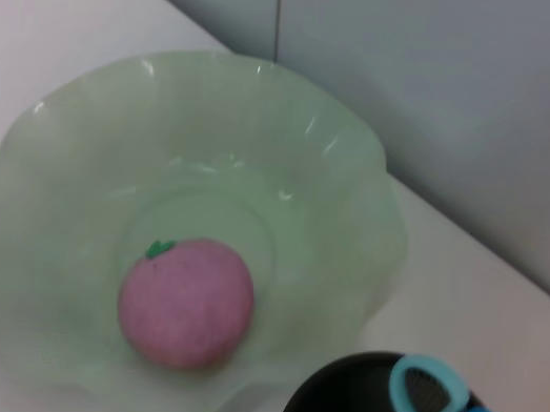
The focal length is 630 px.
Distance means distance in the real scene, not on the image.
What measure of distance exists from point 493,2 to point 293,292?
0.18 m

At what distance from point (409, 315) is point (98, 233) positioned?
0.18 meters

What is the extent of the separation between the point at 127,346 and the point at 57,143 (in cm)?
11.6

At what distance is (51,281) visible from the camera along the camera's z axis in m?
0.33

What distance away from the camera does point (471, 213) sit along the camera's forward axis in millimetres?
395

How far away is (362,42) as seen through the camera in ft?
1.25

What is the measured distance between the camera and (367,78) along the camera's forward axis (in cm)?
39.5

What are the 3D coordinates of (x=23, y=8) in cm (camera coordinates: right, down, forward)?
(-18.2, -14.3, 47.0)

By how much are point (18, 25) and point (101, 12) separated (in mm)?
58

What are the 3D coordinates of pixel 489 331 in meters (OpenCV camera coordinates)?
(0.119, 0.070, 0.352)

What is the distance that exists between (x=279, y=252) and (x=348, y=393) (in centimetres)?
13.8

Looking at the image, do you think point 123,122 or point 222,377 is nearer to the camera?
point 222,377

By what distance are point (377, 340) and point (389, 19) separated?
17.6cm

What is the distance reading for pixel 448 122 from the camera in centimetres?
36.8

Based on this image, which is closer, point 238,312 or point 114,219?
point 238,312

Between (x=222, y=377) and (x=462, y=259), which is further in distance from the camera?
(x=462, y=259)

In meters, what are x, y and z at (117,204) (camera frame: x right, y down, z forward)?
(-0.092, -0.001, 0.374)

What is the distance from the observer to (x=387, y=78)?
38.2cm

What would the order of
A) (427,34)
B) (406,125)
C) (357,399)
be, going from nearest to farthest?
(357,399), (427,34), (406,125)

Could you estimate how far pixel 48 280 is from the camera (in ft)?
1.08

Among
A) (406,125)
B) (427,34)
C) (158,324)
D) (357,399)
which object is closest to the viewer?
(357,399)

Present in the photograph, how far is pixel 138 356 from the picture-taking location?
32.7 centimetres

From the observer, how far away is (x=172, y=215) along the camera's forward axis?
14.81 inches
